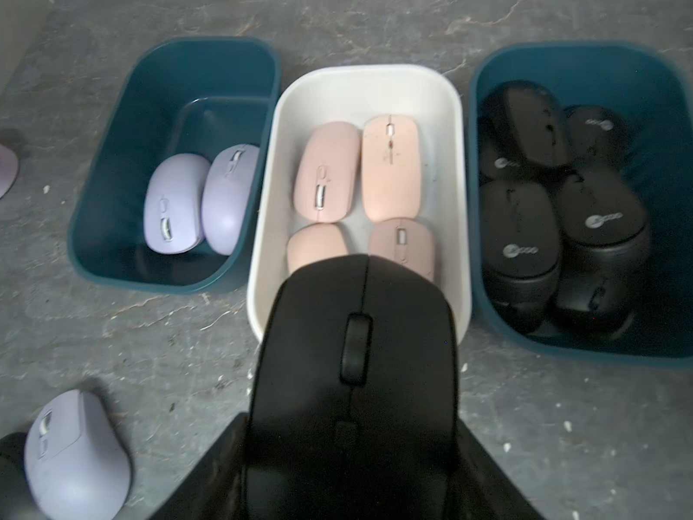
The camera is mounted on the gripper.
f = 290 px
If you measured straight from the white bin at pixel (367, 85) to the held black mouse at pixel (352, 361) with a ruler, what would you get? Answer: 25.7 centimeters
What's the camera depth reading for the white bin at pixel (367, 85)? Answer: 26.4 centimeters
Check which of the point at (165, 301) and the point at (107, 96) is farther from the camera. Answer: The point at (107, 96)
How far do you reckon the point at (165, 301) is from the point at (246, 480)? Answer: 27.8 centimeters
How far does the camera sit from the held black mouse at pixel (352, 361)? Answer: 7.3 centimeters
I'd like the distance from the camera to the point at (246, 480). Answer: 6.9 centimeters
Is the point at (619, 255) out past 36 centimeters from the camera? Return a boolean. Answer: False
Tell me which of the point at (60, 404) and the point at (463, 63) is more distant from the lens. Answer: The point at (463, 63)
